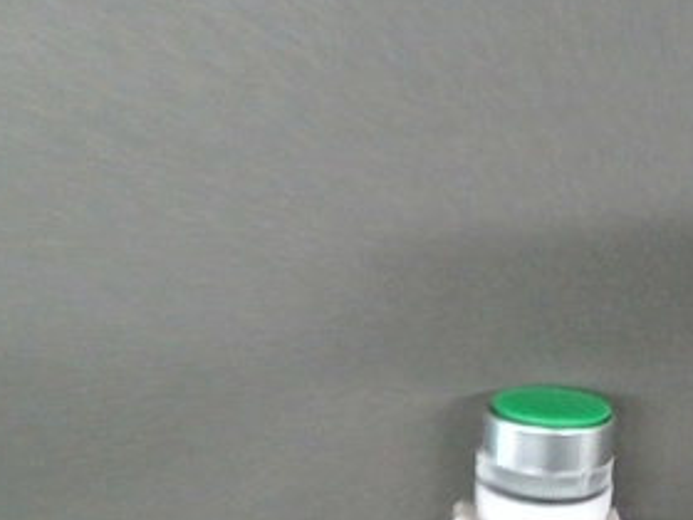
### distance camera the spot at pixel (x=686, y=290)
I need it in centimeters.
about 20.0 centimetres

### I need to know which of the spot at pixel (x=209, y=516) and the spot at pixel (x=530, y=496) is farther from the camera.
the spot at pixel (x=209, y=516)

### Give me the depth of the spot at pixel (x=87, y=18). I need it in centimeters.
about 20.9 centimetres

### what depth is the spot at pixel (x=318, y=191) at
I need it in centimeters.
about 20.7 centimetres

